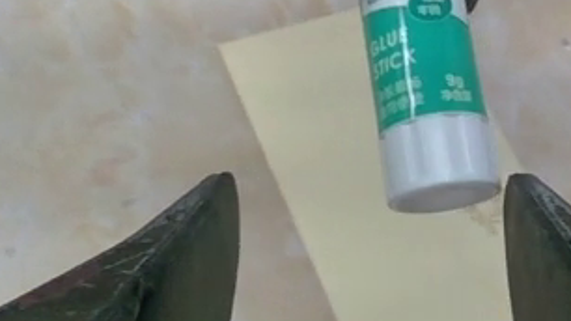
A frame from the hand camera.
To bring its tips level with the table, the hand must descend 183 mm.
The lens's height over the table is 319 mm.
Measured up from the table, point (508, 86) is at 0 mm.
